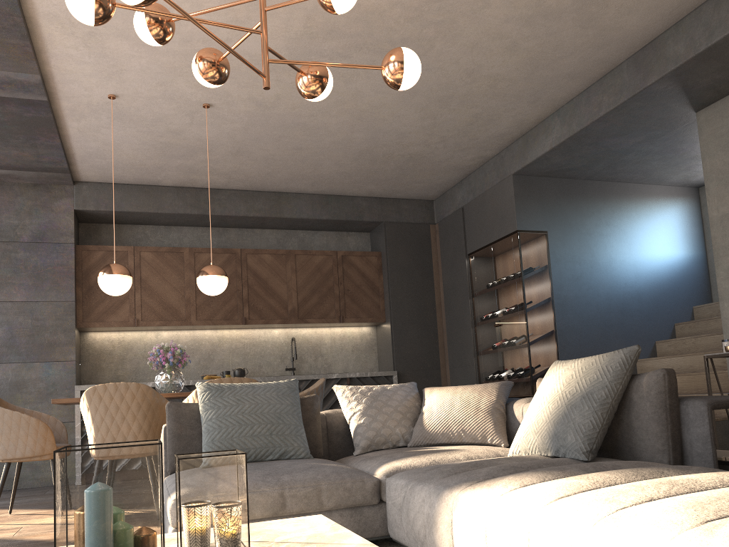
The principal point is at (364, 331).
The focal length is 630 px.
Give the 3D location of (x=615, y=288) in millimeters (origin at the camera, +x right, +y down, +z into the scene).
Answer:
(2567, -440, 6431)

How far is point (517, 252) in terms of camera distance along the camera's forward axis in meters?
6.14

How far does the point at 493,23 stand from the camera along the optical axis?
4.15 m

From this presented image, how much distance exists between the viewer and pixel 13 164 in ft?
19.1

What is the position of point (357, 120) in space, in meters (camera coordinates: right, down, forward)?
(-0.07, -1.83, 5.47)

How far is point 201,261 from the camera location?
273 inches

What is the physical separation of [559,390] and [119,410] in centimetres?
259

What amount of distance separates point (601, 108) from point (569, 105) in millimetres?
421

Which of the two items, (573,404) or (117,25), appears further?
(117,25)

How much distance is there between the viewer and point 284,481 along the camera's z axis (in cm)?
251

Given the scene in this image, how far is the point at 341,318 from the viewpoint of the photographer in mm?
7356

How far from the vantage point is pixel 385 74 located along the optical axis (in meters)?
2.94

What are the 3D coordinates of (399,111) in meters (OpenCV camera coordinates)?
(0.30, -1.87, 5.34)

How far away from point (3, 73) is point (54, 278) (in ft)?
7.93

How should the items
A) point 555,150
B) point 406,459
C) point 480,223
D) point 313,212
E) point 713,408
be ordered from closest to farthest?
point 713,408 → point 406,459 → point 555,150 → point 480,223 → point 313,212

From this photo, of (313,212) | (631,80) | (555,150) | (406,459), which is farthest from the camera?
(313,212)

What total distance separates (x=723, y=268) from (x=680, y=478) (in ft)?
12.5

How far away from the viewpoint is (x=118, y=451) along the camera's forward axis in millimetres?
1245

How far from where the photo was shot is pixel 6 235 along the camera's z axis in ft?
20.3

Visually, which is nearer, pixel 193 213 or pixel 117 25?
pixel 117 25

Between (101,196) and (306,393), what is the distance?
3492 mm

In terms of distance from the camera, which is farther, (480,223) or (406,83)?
(480,223)

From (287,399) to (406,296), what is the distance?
177 inches
